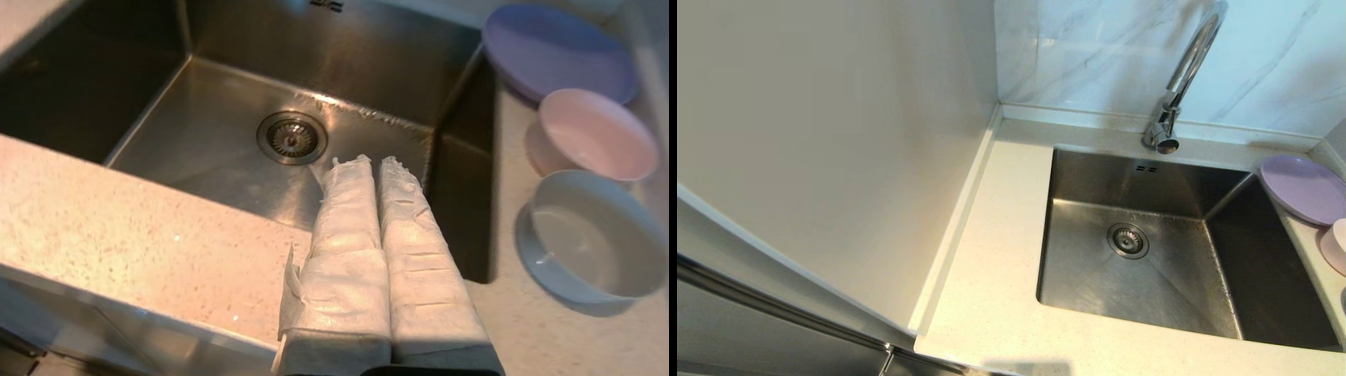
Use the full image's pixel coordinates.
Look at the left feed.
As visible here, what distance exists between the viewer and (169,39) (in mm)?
679

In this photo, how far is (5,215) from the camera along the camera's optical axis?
1.002 feet

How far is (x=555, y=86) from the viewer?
1.718 ft

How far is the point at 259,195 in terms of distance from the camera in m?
0.621

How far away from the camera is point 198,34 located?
2.343 feet

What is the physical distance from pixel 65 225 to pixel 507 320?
0.359m

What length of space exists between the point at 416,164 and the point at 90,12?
518 millimetres

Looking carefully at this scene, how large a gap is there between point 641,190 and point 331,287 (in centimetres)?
49.7

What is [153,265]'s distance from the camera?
0.994 feet

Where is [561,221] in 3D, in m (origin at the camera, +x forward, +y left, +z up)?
(0.396, -0.222, -0.033)

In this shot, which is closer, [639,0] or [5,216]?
[5,216]

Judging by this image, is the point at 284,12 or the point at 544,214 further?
the point at 284,12

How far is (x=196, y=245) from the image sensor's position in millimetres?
318

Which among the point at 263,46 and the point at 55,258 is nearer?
the point at 55,258

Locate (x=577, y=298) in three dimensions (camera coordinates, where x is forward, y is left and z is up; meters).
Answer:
(0.334, -0.201, -0.091)

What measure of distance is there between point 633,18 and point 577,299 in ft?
1.578

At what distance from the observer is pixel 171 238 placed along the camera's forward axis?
1.042ft
